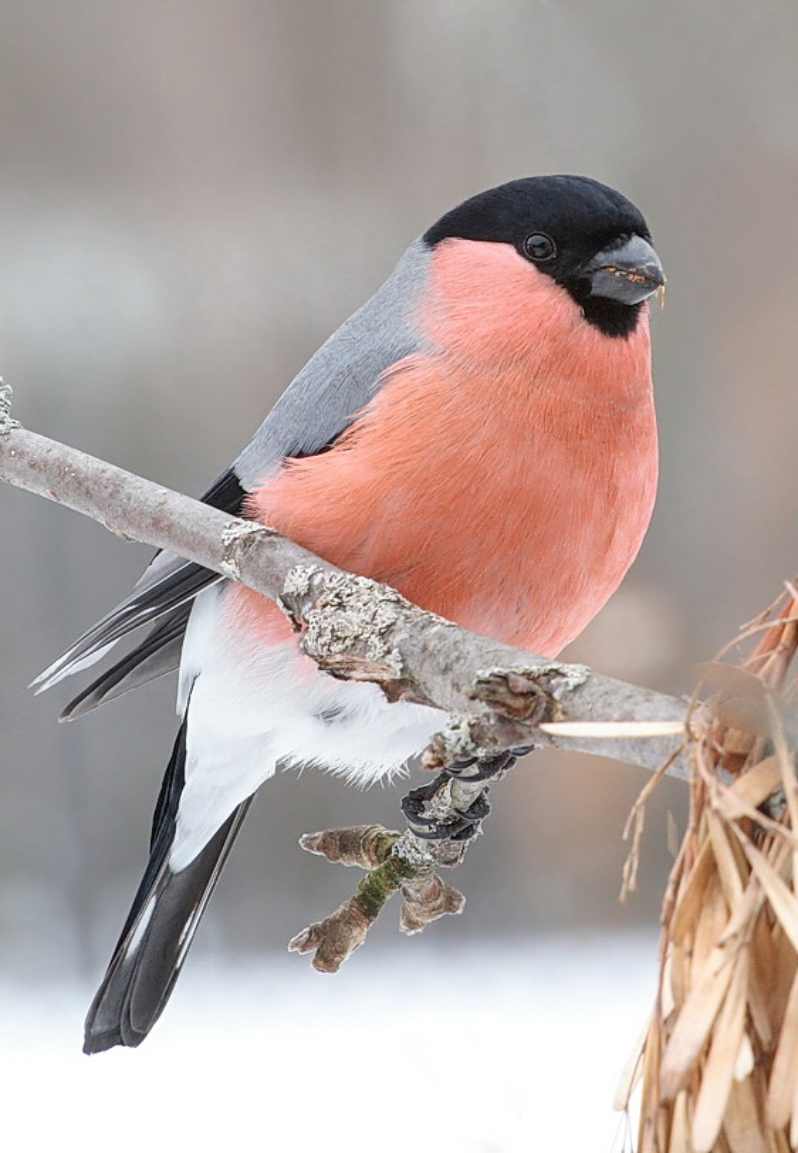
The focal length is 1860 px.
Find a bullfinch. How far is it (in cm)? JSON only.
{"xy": [408, 503], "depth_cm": 26.5}
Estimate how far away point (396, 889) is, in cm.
28.4
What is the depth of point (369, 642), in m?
0.227
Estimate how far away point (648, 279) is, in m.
0.274
